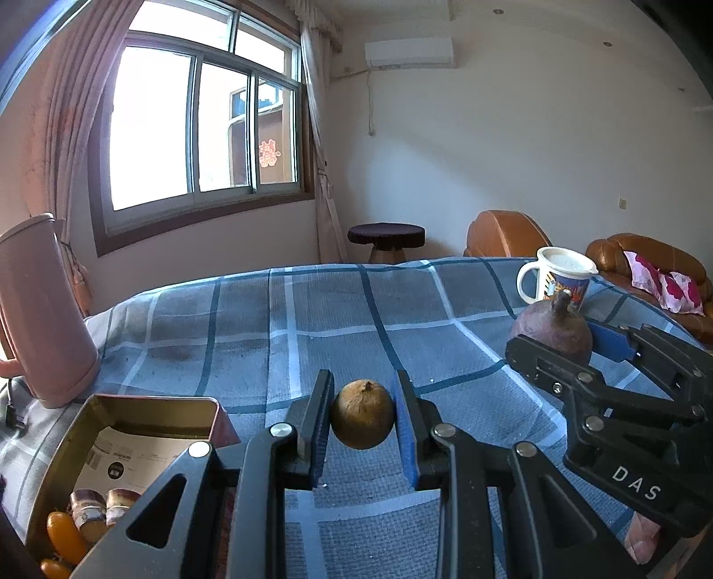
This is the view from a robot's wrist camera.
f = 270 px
(1) how far is it the spot at (367, 77) to the spot at (482, 184)
Give it in meters. Return JSON.
Solution: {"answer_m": 1.46}
(2) How far from the camera would you say the spot at (195, 318) is? Give it in meters. Return JSON.
Solution: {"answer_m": 0.31}
(3) please estimate depth for the spot at (482, 184)
Give it in meters. Return JSON.
Solution: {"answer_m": 2.03}
(4) The spot at (539, 127) nearer to the lens than the spot at (416, 450)? Return JSON.
Solution: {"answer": false}
(5) What's the distance from my viewpoint to the spot at (431, 226)? Give it in meters. Return JSON.
Solution: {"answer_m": 2.35}
